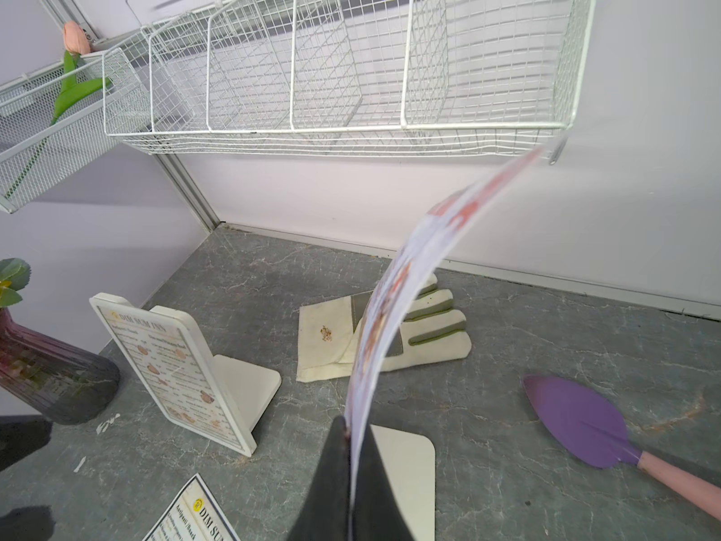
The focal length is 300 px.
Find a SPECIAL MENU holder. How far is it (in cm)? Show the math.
Location: (213, 393)
Opposite edges: (97, 314), (258, 419)
Apparent size = √((258 − 97)² + (419 − 314)²) = 192 px
Physical size ≈ 23.5 cm
Depth = focal length × physical size / apparent size = 300 × 23.5 / 192 = 36.7 cm
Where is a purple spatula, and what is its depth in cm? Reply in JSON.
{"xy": [580, 418], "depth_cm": 32.6}
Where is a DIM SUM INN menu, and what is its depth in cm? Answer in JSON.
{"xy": [192, 519], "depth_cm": 36.4}
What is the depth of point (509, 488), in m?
0.314
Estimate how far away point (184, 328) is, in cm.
29.2
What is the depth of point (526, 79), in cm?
31.5
